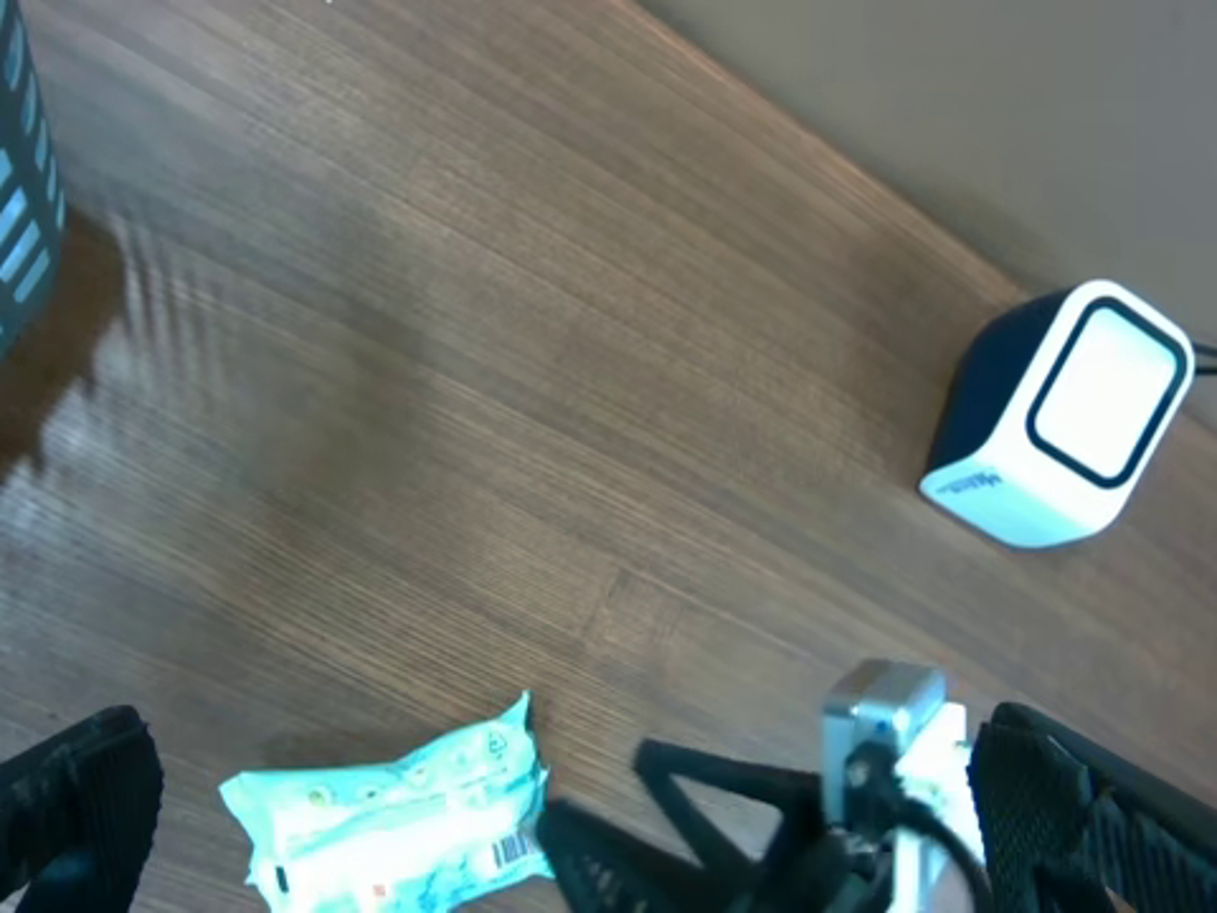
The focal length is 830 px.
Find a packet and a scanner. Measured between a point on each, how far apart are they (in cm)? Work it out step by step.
Packet: at (391, 810), depth: about 31.5 cm
Scanner: at (1076, 417), depth: about 40.7 cm
Gap across the image: about 35.6 cm
Depth gap = 40.7 - 31.5 = 9.2 cm
Total distance = sqrt(gap across the image^2 + depth gap^2) = sqrt(35.6^2 + 9.2^2) = 36.8 cm
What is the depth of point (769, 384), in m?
0.438
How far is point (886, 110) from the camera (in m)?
0.452
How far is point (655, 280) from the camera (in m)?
0.427
